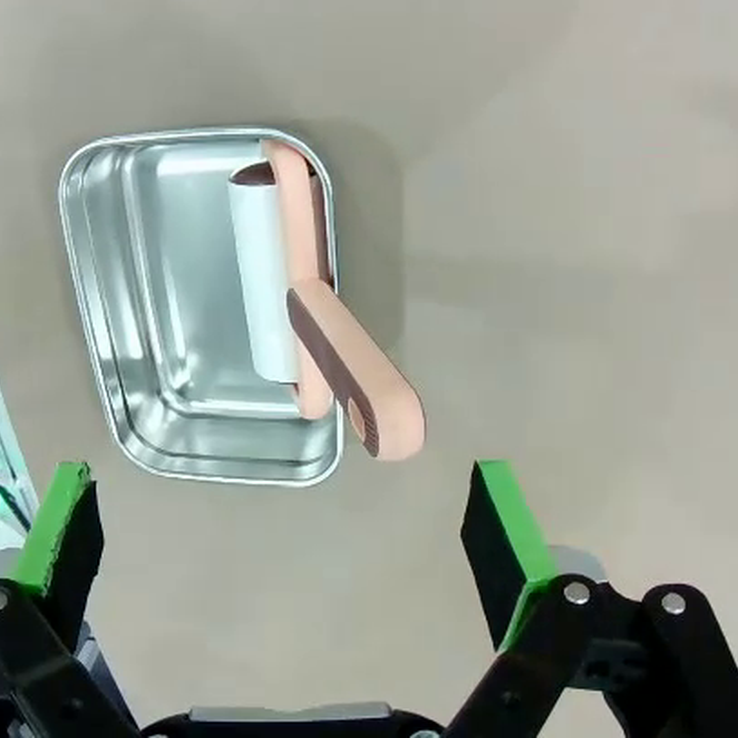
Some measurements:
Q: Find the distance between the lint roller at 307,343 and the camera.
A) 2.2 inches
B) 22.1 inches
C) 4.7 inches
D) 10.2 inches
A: D
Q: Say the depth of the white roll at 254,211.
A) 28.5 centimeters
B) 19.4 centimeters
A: A
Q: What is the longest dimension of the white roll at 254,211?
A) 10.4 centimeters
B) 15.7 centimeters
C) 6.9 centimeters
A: A
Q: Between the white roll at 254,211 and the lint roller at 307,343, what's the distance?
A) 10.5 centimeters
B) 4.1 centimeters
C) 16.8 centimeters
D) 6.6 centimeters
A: D
